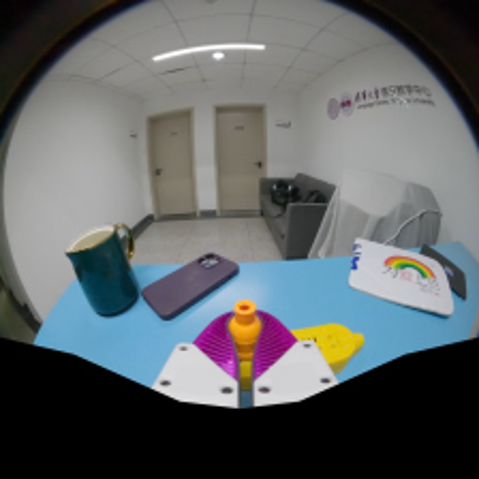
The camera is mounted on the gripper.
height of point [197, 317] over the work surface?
Its height is 0 millimetres.
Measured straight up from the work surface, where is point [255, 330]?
It's 84 millimetres up.
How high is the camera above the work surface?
It's 198 millimetres up.
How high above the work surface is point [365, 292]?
Its height is 0 millimetres.
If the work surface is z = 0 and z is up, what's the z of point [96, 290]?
It's 54 millimetres up.
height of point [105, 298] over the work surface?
It's 39 millimetres up.
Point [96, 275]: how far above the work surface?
It's 76 millimetres up.
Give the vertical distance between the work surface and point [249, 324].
Its height is 88 millimetres.
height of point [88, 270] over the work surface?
It's 86 millimetres up.
